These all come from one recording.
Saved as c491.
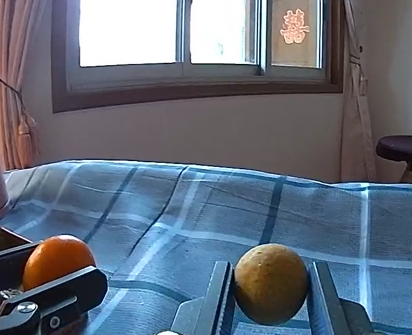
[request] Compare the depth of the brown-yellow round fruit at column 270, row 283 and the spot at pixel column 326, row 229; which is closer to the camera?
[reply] The brown-yellow round fruit at column 270, row 283.
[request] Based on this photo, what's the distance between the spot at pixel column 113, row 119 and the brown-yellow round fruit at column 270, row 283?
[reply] 132.7 cm.
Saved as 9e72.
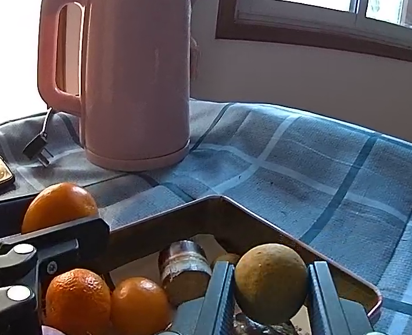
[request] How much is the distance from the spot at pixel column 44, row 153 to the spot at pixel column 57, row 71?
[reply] 71.2 cm.
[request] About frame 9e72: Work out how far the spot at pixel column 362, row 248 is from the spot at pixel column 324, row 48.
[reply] 113.4 cm.
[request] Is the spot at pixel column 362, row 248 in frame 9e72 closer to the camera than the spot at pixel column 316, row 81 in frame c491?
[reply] Yes.
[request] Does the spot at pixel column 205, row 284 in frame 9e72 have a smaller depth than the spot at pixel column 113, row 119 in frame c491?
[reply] Yes.
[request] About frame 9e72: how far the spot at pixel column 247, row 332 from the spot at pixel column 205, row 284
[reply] 5.0 cm.
